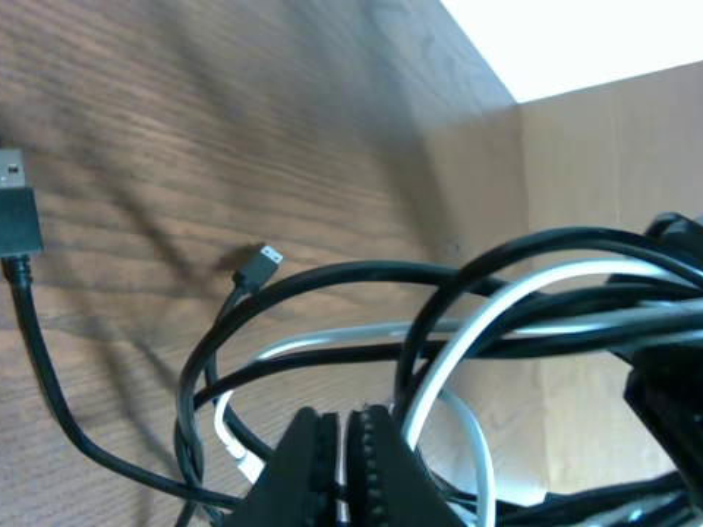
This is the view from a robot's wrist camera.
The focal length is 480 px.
Relative to where the gripper currently aims, the black USB plug seen at (8, 196) lies 0.106m to the left and 0.026m up.
The approach-axis offset between the TCP and the black USB plug seen at (8, 196) is 0.072m.
